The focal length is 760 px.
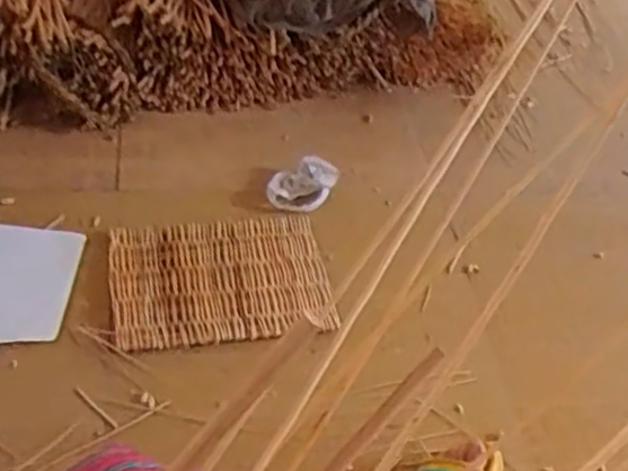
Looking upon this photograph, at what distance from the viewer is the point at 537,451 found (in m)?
1.179

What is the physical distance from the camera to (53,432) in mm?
1021

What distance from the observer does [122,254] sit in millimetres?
1214

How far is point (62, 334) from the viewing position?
111.1cm

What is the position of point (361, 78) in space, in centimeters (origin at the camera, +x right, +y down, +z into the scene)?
(10.0, -33.4, 160.1)

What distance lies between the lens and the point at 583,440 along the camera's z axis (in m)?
1.192

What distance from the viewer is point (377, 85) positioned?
164.6cm

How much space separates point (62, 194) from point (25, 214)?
0.071 m

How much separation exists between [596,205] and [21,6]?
47.26 inches

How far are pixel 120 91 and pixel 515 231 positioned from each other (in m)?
0.821

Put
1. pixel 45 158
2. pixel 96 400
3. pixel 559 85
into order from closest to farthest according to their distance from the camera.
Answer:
pixel 96 400, pixel 45 158, pixel 559 85

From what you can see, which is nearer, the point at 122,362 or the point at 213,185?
the point at 122,362

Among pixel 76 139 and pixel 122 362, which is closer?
pixel 122 362

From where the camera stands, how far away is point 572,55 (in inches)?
70.65

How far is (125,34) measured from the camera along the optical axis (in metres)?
1.361

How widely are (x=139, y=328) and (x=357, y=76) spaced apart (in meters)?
0.750

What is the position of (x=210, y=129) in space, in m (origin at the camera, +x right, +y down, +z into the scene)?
(-0.204, -0.209, 1.479)

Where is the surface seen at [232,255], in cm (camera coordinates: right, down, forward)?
(-13.5, 3.2, 126.5)

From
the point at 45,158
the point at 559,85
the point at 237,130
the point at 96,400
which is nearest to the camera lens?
the point at 96,400

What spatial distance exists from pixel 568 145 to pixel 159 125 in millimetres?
887

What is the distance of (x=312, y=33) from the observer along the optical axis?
4.707 feet

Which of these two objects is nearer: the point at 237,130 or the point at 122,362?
the point at 122,362

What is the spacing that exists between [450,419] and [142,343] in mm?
463
